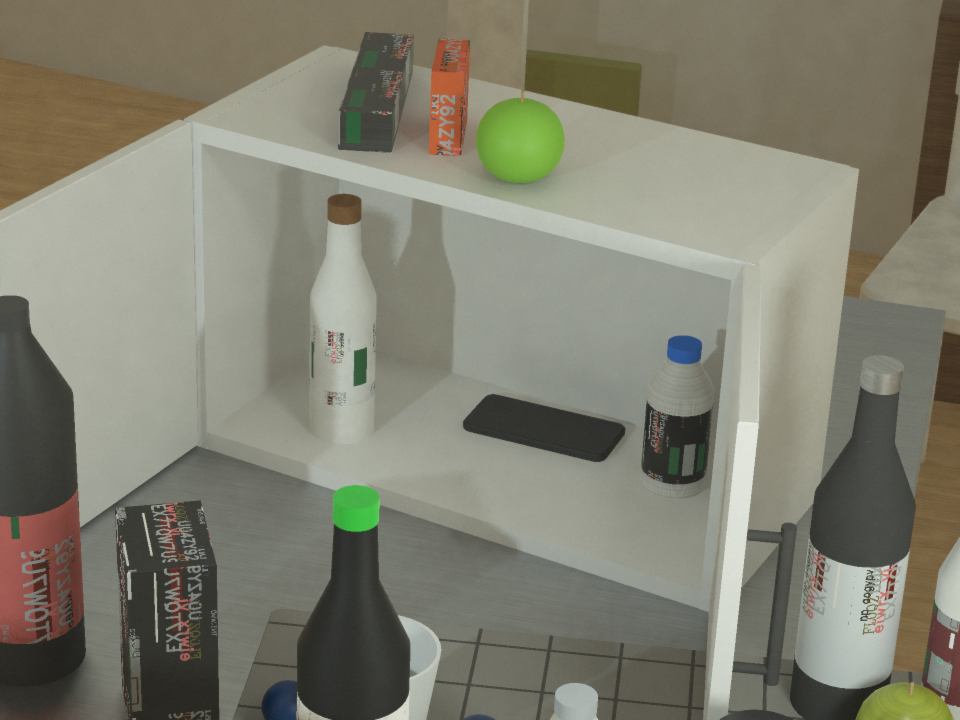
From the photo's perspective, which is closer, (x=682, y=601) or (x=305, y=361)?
(x=682, y=601)

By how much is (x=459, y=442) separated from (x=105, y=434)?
0.33 metres

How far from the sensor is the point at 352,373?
6.859 feet

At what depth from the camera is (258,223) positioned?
212.0 cm

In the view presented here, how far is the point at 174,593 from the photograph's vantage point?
166.9 cm

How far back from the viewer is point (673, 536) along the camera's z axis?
200.2 centimetres

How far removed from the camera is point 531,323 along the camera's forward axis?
218.7 cm

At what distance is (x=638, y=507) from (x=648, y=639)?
180mm

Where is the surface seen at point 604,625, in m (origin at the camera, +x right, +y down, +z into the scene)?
(0.103, 0.219, 1.908)

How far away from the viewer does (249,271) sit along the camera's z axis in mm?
2127

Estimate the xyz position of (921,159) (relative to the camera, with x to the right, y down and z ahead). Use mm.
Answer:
(713, -324, 3728)

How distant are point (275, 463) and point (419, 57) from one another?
2701 millimetres

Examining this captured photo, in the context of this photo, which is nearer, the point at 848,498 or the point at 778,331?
the point at 848,498

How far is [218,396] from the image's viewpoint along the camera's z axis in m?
2.13

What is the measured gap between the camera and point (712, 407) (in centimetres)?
203.9

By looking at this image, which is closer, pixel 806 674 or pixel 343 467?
pixel 806 674

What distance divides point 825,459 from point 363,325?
457 millimetres
